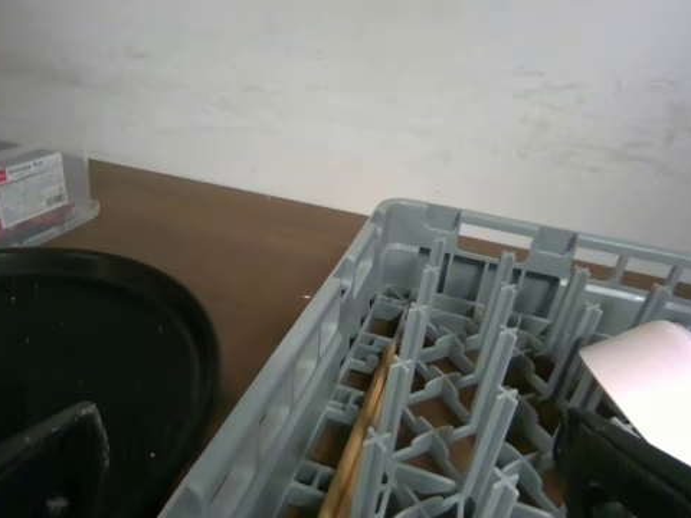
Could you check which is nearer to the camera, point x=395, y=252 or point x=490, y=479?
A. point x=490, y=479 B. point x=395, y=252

A. point x=490, y=479

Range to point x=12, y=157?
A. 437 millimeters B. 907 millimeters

A. 437 millimeters

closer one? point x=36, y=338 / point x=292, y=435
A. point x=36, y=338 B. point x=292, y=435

B. point x=292, y=435

